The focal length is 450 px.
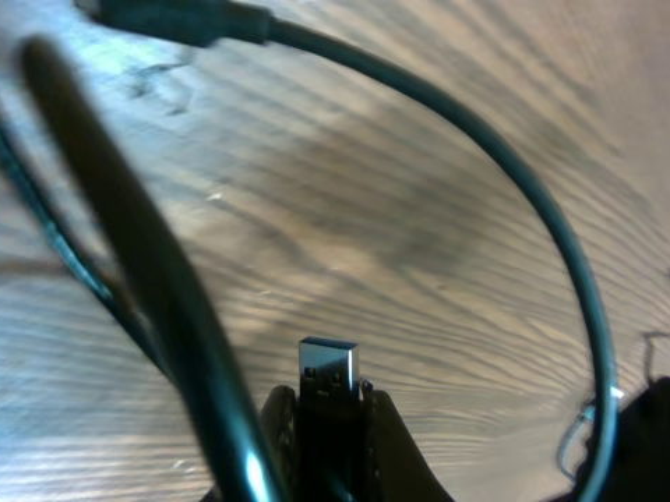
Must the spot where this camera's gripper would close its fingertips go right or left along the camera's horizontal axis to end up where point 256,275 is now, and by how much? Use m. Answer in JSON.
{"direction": "left", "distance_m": 0.025}

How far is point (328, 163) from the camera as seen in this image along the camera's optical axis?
145mm

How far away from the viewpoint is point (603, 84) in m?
0.234

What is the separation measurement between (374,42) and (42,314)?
11.8 centimetres

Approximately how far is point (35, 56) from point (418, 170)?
12.3 cm

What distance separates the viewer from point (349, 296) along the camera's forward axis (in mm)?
176

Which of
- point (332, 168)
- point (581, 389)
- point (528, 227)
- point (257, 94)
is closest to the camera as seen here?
point (257, 94)

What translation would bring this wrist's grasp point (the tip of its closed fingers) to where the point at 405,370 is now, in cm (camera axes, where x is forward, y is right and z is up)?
(12.6, 3.5, -2.4)

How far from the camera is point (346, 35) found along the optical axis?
131 mm

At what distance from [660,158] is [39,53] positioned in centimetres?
38.0

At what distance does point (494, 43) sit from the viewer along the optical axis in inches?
6.74

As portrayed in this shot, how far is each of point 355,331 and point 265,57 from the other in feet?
0.360

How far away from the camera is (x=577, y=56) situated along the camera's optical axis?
0.686ft

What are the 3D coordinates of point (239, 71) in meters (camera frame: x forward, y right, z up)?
(0.117, -0.025, 0.046)

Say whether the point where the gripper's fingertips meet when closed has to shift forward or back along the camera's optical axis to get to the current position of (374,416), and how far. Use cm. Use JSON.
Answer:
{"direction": "back", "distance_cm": 1.8}

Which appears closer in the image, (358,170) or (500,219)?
(358,170)

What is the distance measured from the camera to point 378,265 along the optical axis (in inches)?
7.05

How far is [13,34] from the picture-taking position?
87mm

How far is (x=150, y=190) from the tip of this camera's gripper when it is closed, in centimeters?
7.0

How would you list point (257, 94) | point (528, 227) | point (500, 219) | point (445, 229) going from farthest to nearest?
point (528, 227) → point (500, 219) → point (445, 229) → point (257, 94)

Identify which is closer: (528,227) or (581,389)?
(528,227)

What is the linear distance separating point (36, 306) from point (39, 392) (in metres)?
0.025

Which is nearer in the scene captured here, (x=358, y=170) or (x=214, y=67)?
(x=214, y=67)

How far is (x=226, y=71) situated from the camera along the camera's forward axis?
0.115 meters

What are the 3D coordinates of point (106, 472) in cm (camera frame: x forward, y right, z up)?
(13.8, -7.0, -6.8)

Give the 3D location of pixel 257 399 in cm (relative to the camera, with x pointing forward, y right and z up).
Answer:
(16.6, -2.8, -5.4)

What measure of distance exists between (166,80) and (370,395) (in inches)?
3.34
